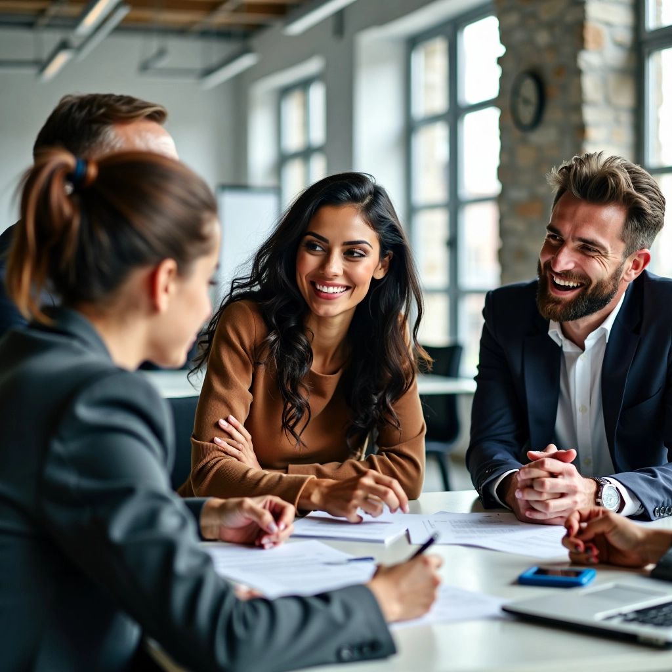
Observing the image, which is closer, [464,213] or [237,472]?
[237,472]

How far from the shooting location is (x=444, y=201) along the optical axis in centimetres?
788

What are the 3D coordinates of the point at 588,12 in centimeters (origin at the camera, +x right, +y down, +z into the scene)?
(143, -184, 536)

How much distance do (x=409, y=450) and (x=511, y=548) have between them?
2.33ft

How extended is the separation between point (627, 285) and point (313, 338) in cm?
87

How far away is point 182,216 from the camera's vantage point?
126 cm

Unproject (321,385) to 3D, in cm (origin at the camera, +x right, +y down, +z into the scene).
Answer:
(-4, 13, 254)

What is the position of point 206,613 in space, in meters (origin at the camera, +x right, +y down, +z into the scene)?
(-0.15, 0.33, 1.11)

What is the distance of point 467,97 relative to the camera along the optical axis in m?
7.49

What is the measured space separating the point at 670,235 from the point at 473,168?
231 cm

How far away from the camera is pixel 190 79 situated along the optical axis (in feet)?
30.7

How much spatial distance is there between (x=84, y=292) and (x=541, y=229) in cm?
497

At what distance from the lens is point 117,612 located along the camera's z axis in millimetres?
1271

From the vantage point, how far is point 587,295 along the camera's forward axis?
8.17 ft

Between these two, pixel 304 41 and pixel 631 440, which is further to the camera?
pixel 304 41

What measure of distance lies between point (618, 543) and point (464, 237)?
616 centimetres

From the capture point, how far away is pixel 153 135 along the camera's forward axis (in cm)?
242

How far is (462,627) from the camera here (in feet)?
4.32

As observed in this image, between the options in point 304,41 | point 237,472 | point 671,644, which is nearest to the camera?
point 671,644

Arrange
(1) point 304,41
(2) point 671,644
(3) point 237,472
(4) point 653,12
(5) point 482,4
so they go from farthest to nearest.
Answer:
1. (1) point 304,41
2. (5) point 482,4
3. (4) point 653,12
4. (3) point 237,472
5. (2) point 671,644

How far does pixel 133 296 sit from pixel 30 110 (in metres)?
9.68

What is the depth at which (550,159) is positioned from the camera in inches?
227

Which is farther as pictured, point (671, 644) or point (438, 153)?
point (438, 153)
